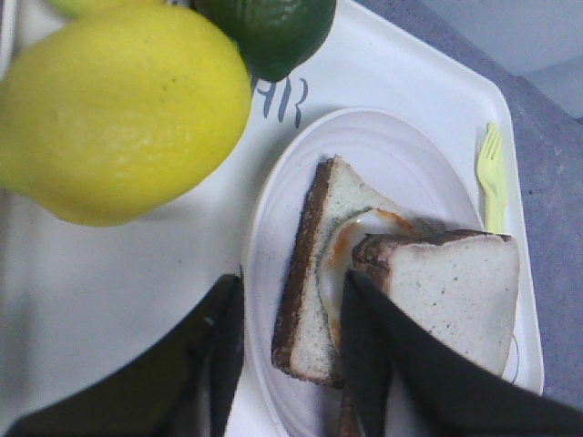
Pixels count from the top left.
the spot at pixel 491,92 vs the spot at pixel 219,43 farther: spot at pixel 491,92
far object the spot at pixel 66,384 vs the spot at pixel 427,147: spot at pixel 427,147
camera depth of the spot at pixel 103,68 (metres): 0.130
